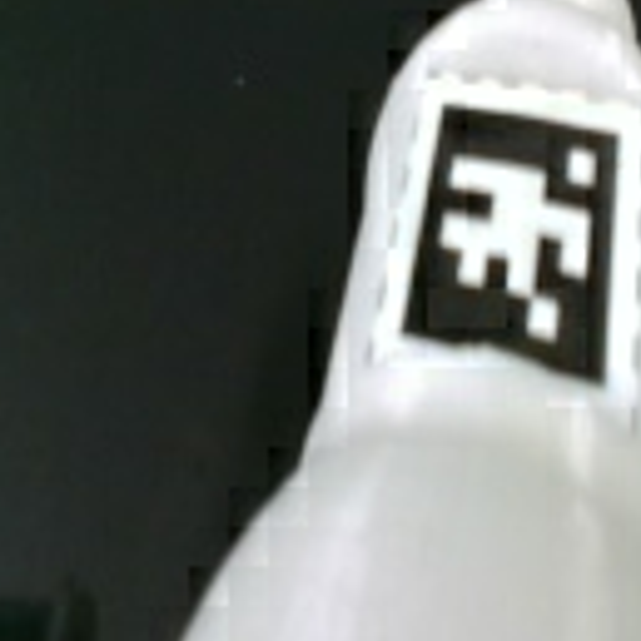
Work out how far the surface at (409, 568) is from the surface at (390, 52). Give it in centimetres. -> 9.6 centimetres
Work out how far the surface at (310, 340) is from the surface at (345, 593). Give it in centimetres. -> 7.2 centimetres
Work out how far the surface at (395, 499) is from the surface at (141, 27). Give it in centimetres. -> 10.7 centimetres
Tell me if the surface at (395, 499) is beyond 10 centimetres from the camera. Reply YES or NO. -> NO
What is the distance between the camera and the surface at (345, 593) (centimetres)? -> 5.8 centimetres
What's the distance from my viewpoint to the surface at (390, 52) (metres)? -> 0.145 metres
